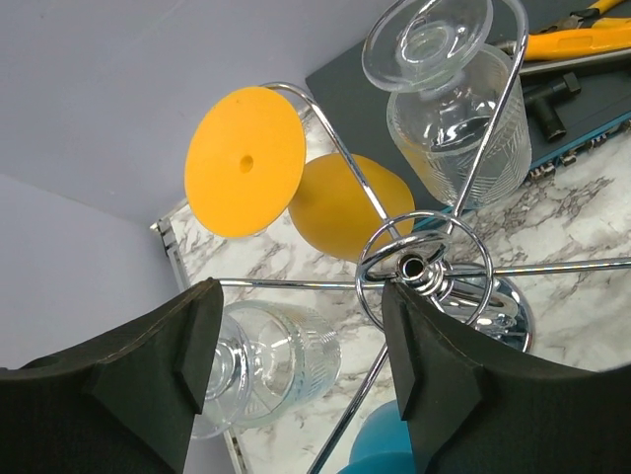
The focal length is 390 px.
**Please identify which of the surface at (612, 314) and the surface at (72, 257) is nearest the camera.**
surface at (612, 314)

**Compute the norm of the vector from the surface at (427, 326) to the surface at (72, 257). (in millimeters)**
558

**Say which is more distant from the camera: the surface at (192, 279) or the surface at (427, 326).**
surface at (192, 279)

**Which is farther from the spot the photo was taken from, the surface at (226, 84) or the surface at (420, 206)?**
surface at (226, 84)

